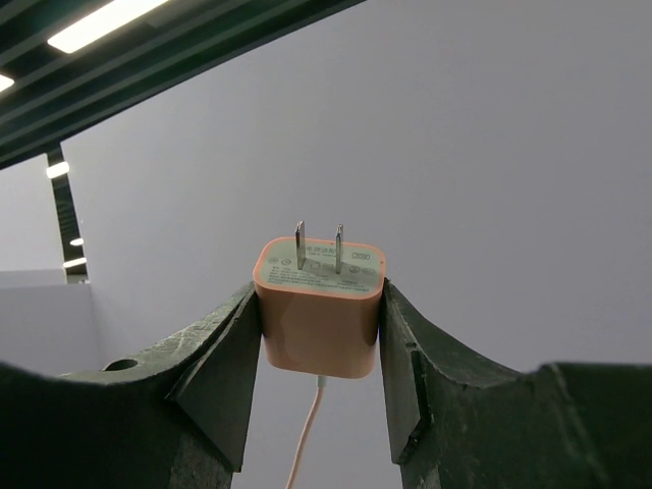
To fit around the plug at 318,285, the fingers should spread 0.038 metres.
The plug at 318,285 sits 0.123 metres from the camera.
